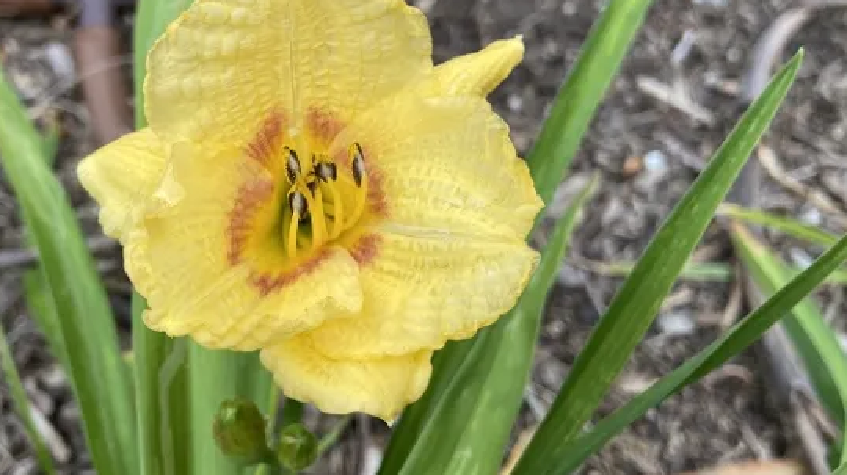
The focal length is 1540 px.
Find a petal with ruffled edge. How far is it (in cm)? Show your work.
Position in the image: (281, 55)
Endpoints: (146, 83), (425, 24)
Apparent size = sqrt((425 - 146)**2 + (83 - 24)**2) = 285 px
Physical size ~ 5.0 cm
Depth = focal length * physical size / apparent size = 1540 * 5.0 / 285 = 27.0 cm
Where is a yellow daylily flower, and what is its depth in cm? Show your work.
Position in the image: (320, 185)
Endpoints: (170, 25), (461, 336)
Apparent size = sqrt((461 - 170)**2 + (336 - 25)**2) = 426 px
Physical size ~ 7.5 cm
Depth = focal length * physical size / apparent size = 1540 * 7.5 / 426 = 27.1 cm
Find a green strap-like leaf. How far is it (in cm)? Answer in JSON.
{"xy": [184, 435], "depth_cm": 30.0}
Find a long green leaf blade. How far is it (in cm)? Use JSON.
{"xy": [552, 155], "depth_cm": 32.0}
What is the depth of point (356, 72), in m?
0.28
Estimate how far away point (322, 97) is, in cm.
28.0
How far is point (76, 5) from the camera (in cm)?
45.0
